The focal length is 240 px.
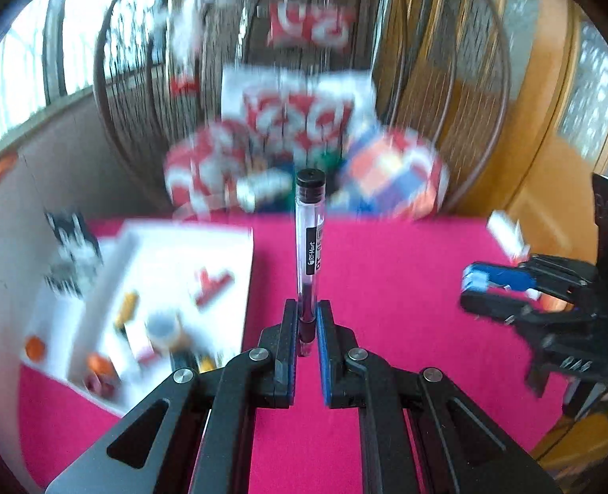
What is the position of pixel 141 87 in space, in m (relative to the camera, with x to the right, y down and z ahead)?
(-0.406, -0.401, 0.407)

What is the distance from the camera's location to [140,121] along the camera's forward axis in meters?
0.42

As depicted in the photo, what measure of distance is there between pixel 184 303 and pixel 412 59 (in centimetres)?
104.2

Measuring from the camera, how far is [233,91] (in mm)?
688

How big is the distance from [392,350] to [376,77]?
98.4 cm

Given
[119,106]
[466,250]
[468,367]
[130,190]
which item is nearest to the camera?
[468,367]

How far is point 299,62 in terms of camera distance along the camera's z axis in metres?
0.77

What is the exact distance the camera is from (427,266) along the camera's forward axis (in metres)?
0.44

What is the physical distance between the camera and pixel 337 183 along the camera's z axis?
66.9 centimetres

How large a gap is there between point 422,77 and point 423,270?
0.71 metres

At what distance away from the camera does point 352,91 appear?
2.484ft

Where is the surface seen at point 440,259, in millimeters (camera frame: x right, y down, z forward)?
(287, 27, 456)

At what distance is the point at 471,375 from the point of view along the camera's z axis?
11.39 inches

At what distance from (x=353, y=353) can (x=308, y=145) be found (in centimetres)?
77.2

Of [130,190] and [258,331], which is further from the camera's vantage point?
[130,190]

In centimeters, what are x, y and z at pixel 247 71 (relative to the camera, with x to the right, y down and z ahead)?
(-20.3, -63.2, 69.5)

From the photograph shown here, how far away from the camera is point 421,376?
0.07m

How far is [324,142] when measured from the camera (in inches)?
30.02

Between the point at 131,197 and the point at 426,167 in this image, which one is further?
the point at 131,197

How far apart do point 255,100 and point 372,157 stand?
1.378ft

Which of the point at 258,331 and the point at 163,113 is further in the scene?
the point at 163,113

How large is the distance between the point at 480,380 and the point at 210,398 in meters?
0.43

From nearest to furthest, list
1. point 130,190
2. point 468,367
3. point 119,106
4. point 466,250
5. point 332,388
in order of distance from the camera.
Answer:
point 332,388 → point 468,367 → point 119,106 → point 466,250 → point 130,190
